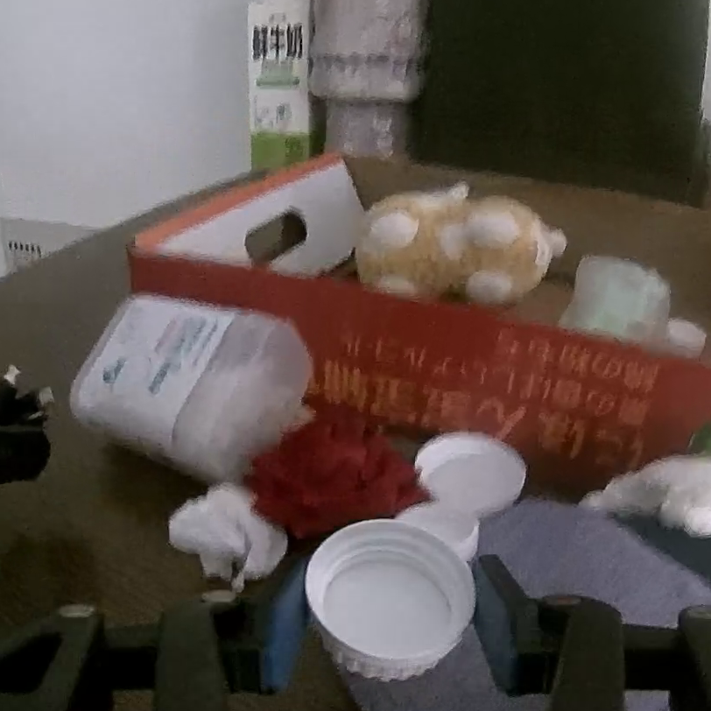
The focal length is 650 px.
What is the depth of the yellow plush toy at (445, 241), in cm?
33.8
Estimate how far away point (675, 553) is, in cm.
18.9
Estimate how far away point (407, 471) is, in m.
0.23
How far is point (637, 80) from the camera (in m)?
0.48
